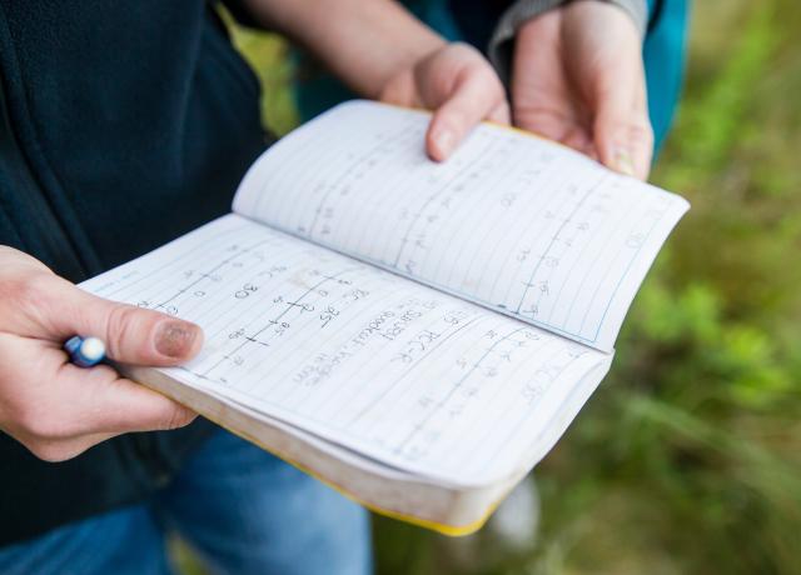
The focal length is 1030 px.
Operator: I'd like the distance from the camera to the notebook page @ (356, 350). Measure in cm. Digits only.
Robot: 35.8
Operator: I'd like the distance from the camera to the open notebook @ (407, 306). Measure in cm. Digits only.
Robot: 38.4
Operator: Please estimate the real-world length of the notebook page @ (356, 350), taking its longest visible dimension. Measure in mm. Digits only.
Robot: 164
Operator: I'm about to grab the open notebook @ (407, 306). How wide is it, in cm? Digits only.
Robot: 20.1
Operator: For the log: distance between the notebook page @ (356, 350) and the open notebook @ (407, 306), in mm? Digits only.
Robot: 34
